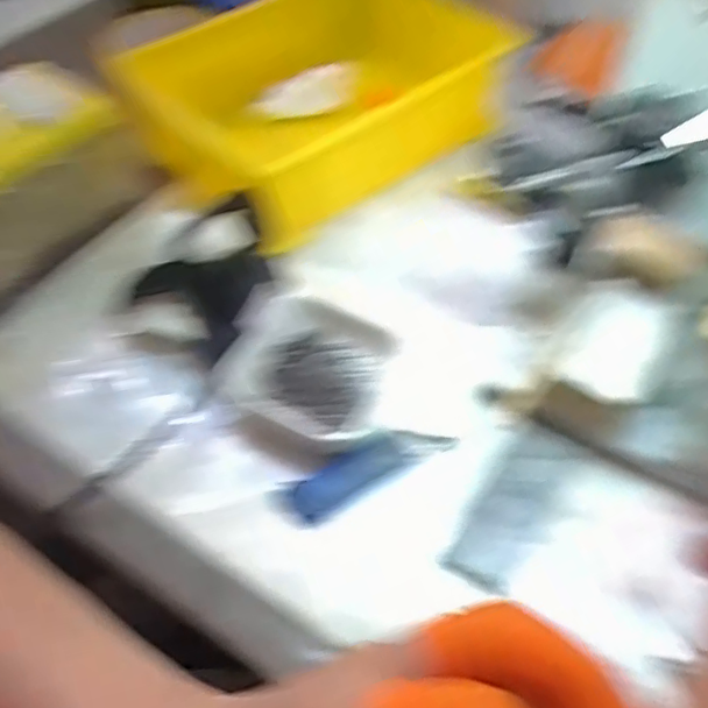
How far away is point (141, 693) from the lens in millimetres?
207

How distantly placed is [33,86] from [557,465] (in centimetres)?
40.8

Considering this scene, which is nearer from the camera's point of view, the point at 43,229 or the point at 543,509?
the point at 543,509

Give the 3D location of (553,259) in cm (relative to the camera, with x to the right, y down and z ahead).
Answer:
(11.0, -5.2, 38.3)

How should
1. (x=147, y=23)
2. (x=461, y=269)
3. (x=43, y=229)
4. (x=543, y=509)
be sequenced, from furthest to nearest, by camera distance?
(x=147, y=23) → (x=43, y=229) → (x=461, y=269) → (x=543, y=509)

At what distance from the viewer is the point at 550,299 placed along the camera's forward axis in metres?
0.394

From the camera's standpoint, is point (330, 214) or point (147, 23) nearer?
point (330, 214)

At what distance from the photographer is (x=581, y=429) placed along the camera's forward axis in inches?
14.39

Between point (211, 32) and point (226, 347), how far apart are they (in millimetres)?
284

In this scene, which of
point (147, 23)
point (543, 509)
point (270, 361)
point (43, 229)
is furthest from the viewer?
point (147, 23)

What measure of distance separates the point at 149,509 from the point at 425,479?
0.474 ft

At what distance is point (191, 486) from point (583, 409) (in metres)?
0.208

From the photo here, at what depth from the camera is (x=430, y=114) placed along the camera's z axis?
48.9cm

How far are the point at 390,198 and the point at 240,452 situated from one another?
23.3 centimetres

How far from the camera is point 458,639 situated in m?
0.158

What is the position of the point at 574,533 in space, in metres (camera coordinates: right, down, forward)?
(0.112, 0.091, 0.354)

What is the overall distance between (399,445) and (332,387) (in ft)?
0.171

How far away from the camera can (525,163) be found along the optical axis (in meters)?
0.326

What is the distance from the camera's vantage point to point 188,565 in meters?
0.343

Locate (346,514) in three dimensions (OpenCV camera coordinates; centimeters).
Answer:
(-0.4, 8.4, 36.5)

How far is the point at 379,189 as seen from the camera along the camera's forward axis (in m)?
0.536

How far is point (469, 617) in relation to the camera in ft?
0.526

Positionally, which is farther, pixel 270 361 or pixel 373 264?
pixel 373 264
